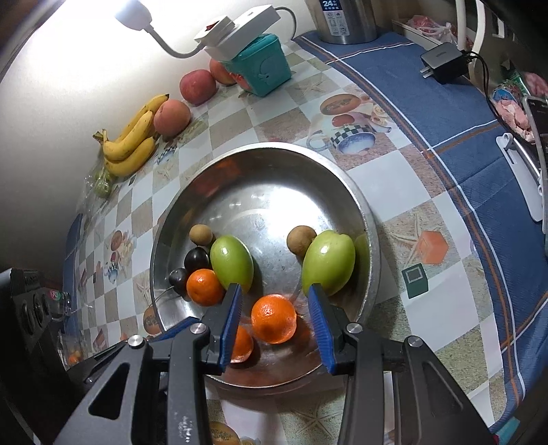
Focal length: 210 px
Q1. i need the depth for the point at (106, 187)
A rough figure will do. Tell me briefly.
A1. I'd estimate 395 mm.

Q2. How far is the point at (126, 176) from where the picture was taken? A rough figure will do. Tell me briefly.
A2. Close to 396 mm.

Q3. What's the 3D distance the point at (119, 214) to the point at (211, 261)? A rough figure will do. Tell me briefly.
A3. It's about 320 mm.

